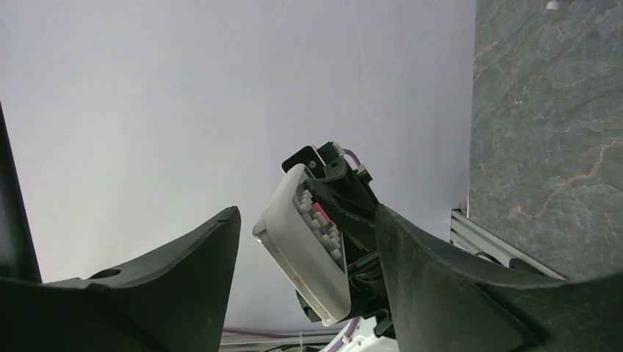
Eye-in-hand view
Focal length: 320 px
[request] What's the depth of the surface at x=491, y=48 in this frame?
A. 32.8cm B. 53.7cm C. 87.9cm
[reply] B
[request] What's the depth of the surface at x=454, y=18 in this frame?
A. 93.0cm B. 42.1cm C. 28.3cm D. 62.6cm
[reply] D
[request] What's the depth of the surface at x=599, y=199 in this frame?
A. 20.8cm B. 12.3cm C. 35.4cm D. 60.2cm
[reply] C
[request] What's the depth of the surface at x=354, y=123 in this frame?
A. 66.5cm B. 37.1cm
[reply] A
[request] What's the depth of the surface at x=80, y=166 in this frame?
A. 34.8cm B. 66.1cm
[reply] B
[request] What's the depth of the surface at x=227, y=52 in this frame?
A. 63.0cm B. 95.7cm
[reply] A
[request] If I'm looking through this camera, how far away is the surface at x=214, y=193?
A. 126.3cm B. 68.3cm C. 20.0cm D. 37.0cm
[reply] B
